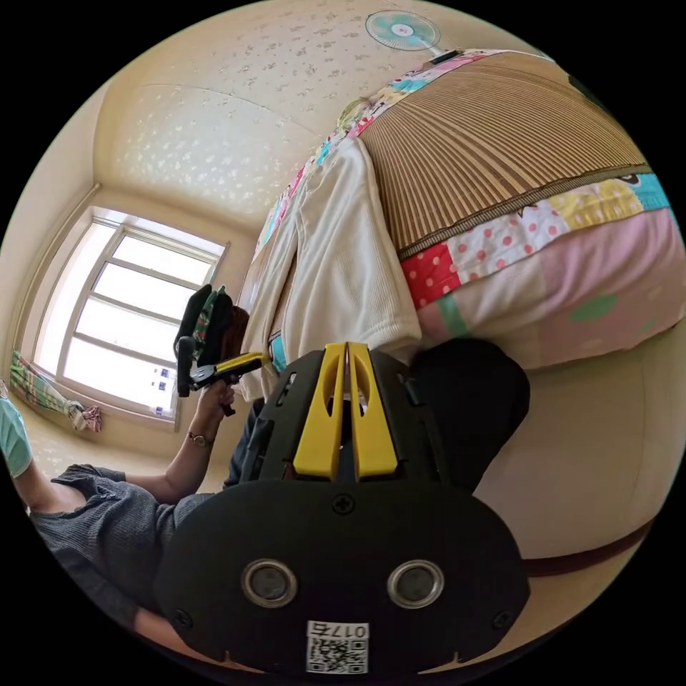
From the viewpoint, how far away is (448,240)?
0.546ft

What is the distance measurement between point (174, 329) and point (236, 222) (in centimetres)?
136.2

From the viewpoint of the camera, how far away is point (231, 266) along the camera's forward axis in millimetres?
1841

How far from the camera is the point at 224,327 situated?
75.5cm

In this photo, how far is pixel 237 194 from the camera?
1.476 m

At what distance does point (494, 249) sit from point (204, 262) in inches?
103.92

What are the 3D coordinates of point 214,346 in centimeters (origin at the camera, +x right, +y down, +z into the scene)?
(-52.8, -1.5, 74.2)

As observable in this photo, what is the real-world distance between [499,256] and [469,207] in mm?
67

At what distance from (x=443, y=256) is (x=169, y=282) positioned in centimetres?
248.4

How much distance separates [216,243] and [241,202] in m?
0.526

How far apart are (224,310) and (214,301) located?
0.188 ft

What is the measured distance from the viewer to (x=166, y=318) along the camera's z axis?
1532 millimetres

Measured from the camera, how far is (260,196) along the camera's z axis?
1533 mm

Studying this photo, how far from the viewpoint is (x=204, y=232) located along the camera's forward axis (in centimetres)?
166.5

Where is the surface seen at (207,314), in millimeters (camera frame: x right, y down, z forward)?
(-538, -146, 701)

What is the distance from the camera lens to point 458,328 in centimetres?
19.1

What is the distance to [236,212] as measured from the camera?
5.537 ft

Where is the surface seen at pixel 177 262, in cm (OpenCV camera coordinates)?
(-183.5, -98.9, 167.6)
